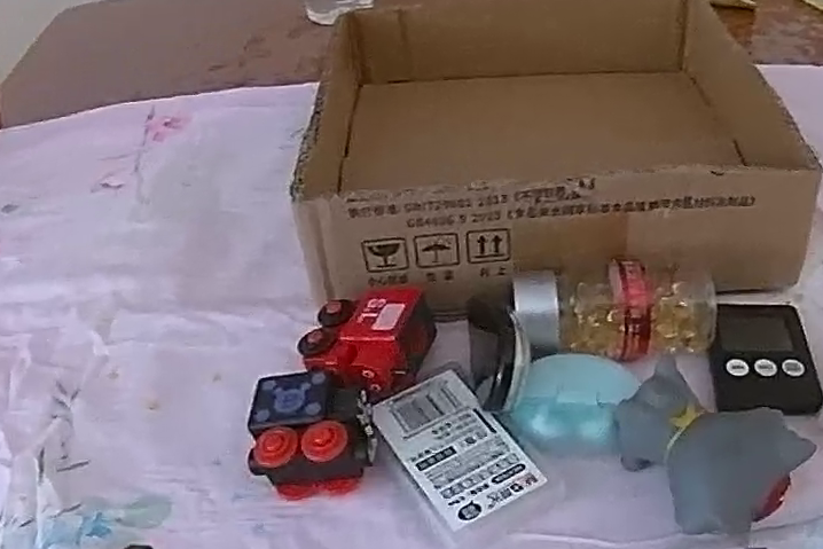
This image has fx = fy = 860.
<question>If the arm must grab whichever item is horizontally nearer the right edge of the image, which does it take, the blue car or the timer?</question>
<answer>The timer</answer>
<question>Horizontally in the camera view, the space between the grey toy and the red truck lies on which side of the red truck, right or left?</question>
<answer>Right</answer>
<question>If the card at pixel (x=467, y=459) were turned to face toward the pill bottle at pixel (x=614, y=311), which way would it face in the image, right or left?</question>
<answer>Right</answer>
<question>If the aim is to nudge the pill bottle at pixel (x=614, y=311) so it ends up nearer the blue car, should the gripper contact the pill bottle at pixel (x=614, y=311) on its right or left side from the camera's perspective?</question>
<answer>Right</answer>
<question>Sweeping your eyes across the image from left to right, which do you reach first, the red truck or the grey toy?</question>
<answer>The red truck</answer>
